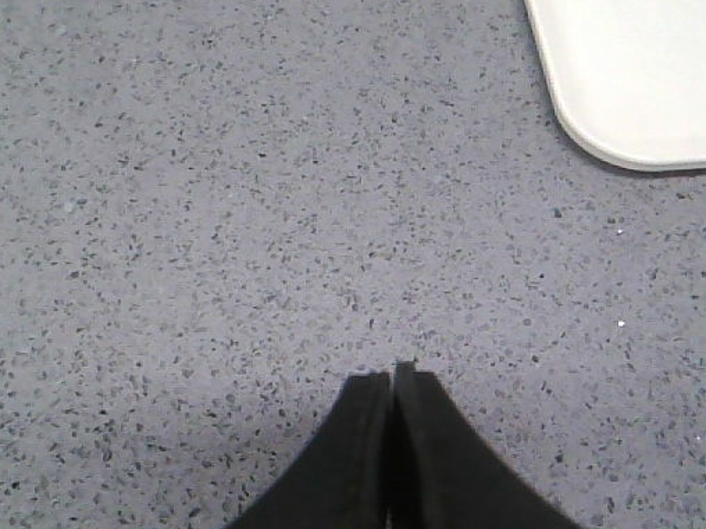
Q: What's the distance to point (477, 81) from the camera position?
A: 0.282 m
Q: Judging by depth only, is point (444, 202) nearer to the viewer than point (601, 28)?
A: yes
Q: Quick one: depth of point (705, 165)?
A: 0.253 m
